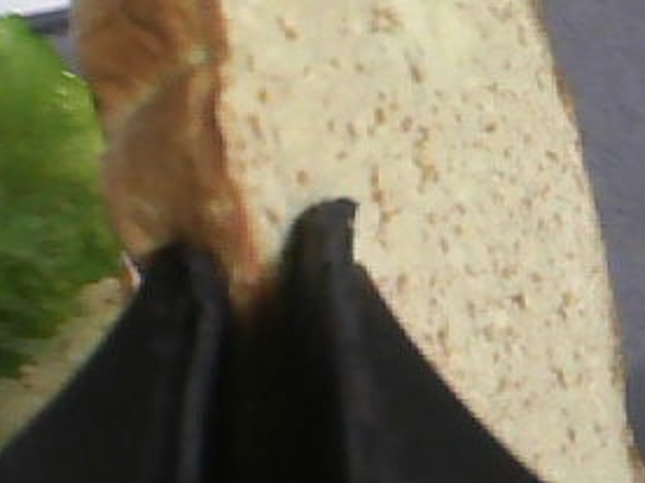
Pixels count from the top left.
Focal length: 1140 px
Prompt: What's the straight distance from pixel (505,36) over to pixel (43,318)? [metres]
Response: roughly 0.159 metres

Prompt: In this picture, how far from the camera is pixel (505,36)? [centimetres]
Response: Around 16.8 centimetres.

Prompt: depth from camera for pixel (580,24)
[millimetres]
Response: Looks like 555 millimetres.

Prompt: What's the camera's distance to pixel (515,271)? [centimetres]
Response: The depth is 16.1 centimetres.

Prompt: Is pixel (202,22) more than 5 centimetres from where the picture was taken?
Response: Yes.

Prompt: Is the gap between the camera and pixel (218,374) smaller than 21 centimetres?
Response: Yes.

